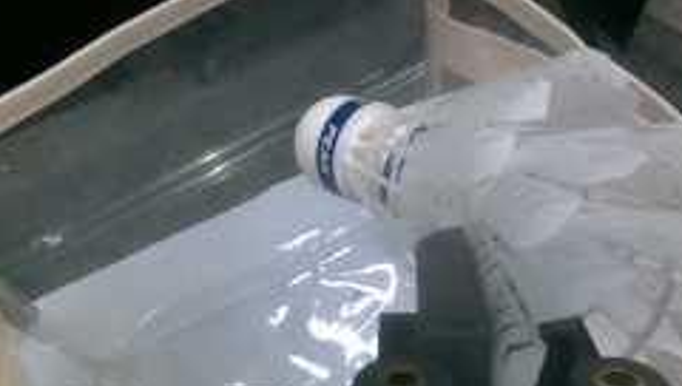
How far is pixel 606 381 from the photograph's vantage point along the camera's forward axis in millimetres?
66

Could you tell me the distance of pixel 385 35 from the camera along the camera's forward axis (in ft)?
1.03

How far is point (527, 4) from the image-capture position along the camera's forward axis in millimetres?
232

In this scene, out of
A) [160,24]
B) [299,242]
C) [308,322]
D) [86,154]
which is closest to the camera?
[160,24]

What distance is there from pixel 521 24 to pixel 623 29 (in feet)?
4.11

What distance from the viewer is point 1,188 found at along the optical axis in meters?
0.26

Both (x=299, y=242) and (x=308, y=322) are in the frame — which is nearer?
(x=308, y=322)

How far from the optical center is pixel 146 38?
0.25 m

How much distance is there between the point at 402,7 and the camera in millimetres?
296

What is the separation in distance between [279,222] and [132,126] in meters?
0.16

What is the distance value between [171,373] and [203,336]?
2.8 cm

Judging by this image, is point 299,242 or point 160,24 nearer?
point 160,24

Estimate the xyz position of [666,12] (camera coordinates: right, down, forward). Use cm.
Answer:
(88.1, -49.1, 161.3)

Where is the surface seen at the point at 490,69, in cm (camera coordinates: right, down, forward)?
(6.8, -5.6, 28.0)

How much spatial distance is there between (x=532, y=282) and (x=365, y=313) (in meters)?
0.31

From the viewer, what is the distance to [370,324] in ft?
1.26

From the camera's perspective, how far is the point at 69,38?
1122mm
